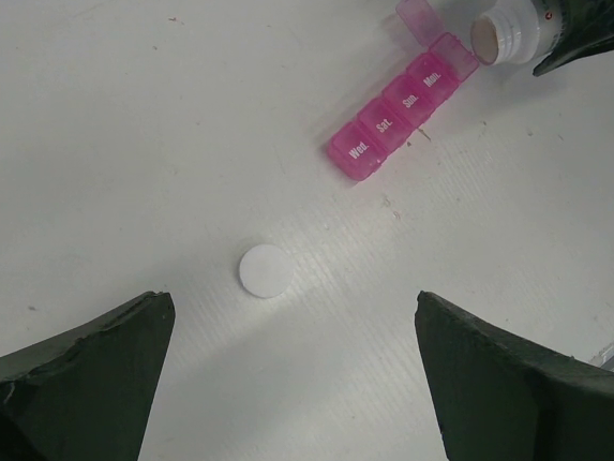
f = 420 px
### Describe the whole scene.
A pink translucent pill organiser with compartments marked Wed., Sat., Sun. and Mon. lies on a pale, slightly marked surface, with a lid open at its far end. Next to that end, a dark gripper-like tip is by a white bottle lying or tilted with its opening towards the organiser. A round white cap-like disc sits nearer the camera, between two dark gripper fingers at the bottom corners.

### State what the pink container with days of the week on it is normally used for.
Sorting pills by day

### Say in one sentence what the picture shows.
A robot gripper's view of a pale surface with a pink pill organiser, a white bottle by a dark gripper-like tip, and a round white disc.

### remaining TCP advance to the pink organiser strip located at (398,117)? Measure in centimeters. A rough figure will do.
roughly 20 centimeters

